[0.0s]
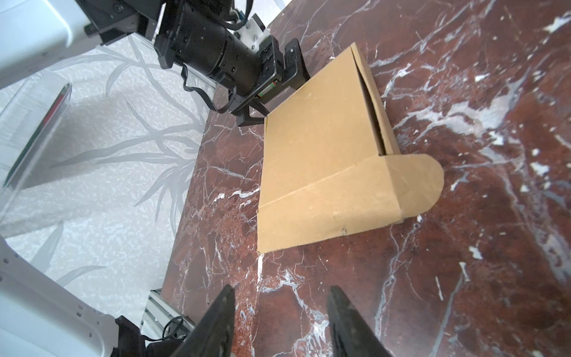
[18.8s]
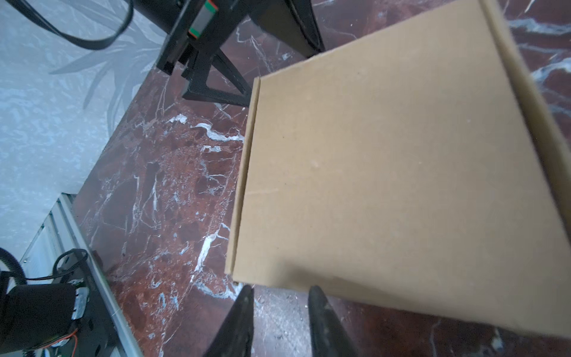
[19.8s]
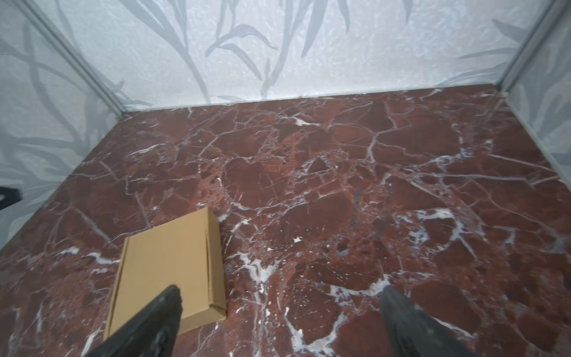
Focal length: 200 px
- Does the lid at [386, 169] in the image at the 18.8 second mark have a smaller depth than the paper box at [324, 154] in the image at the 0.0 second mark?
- yes
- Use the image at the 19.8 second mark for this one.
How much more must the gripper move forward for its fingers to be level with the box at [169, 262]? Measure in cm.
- about 16.6 centimetres
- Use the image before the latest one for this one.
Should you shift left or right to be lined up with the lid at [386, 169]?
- right
